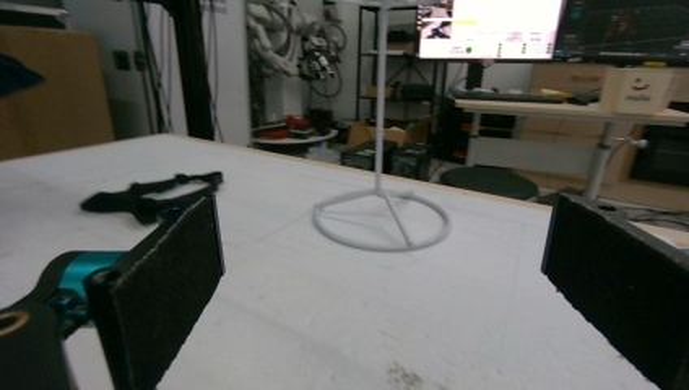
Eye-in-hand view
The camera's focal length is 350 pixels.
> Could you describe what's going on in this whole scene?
A gripper with two black, flat-faced fingers is open above a white tabletop, where a thin grey stand with a ring-shaped base and a tangled black strap can be seen. Behind it is a cluttered workspace with screens, a desk, shelving and a bicycle.
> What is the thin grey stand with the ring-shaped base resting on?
The white tabletop.
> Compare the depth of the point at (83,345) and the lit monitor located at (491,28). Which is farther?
The lit monitor located at (491,28).
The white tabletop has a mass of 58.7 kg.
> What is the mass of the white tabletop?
58.7 kg.
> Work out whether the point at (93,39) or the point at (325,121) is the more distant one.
The point at (325,121).
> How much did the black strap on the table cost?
The photo can't show what the strap cost.
